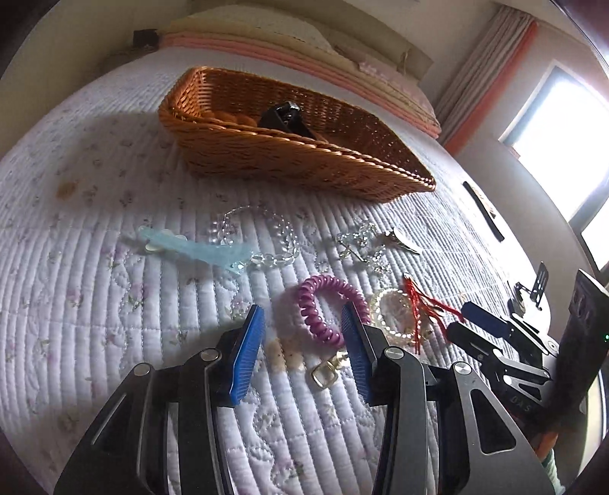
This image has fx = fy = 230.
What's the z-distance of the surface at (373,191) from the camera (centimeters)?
~24.2 cm
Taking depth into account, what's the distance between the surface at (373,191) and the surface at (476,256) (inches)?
~10.3 in
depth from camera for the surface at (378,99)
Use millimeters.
~1065 mm
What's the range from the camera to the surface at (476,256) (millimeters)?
~336 mm
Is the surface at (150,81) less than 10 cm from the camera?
nope
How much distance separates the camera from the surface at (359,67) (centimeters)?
~90.6 cm
